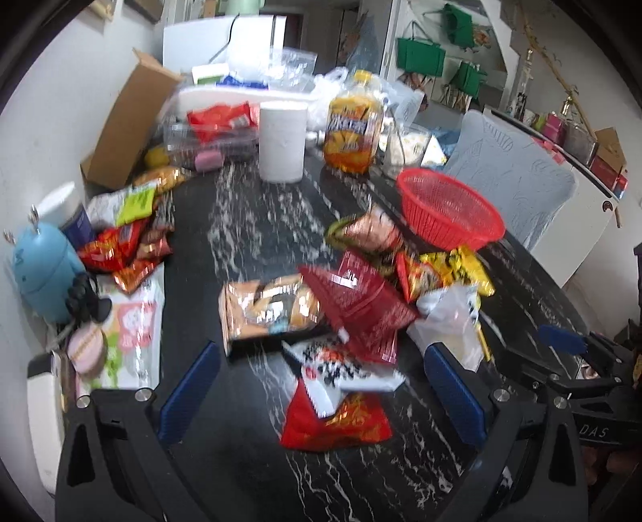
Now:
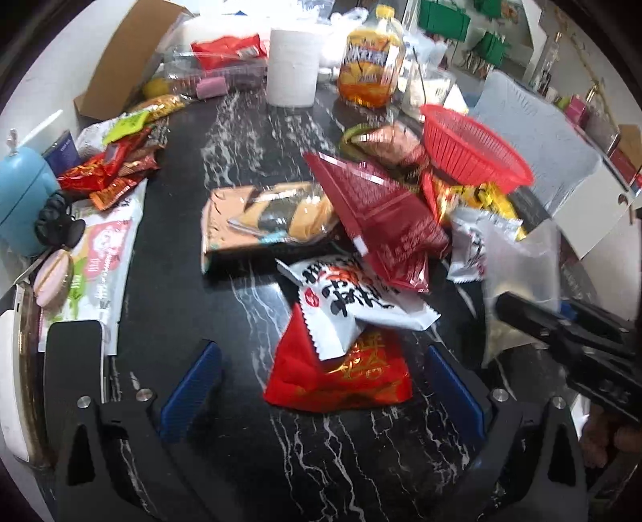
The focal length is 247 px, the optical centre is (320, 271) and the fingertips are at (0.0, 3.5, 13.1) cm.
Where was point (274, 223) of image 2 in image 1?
[278, 315]
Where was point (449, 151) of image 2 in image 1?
[423, 221]
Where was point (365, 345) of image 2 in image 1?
[350, 403]
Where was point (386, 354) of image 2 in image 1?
[367, 407]
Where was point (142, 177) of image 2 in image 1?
[158, 261]
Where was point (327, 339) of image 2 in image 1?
[322, 403]
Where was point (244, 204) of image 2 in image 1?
[253, 299]
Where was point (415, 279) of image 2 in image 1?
[387, 352]
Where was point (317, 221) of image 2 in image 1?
[311, 311]
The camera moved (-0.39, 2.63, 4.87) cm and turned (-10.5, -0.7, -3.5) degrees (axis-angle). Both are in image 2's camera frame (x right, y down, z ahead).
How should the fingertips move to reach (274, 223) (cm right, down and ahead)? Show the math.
In image 1: (278, 315)
Lens distortion: small
Without the rotation = (278, 315) rotated by (10.5, 0.7, 3.5) degrees = (281, 267)
Disparity in y = 267 - 223 = 44 px
Pixels from centre = 267 - 271 = -4 px
Depth = (focal length × move down - pixels from centre × move ahead) / disparity = (247 × 2.63 - (-4) × 4.87) / 44 = (649.61 - (-19.48)) / 44 = 669.09 / 44 = 15.2 cm
Right of the camera = (x - centre x) × depth / focal length = (274 - 320) × 15.2 / 247 = -2.8 cm
Down from the camera = (y - centre y) × depth / focal length = (223 - 271) × 15.2 / 247 = -3.0 cm
Offset = (right, down, depth) - fingertips = (-2.8, -3.0, 15.2) - (0.0, 3.5, 13.1) = (-2.8, -6.5, 2.1) cm
Would closing now pinch that exact spot? no
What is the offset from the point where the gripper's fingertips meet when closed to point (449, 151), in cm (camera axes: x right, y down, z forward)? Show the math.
In image 1: (423, 221)
Lens distortion: too large to triangulate
Estimated depth ≈ 22.3 cm
Right of the camera ≈ 14.4 cm
Down from the camera ≈ -13.4 cm
Offset = (right, down, depth) - fingertips = (14.4, -13.4, 22.3) - (0.0, 3.5, 13.1) = (14.4, -16.9, 9.2) cm
Would closing now pinch that exact spot? no
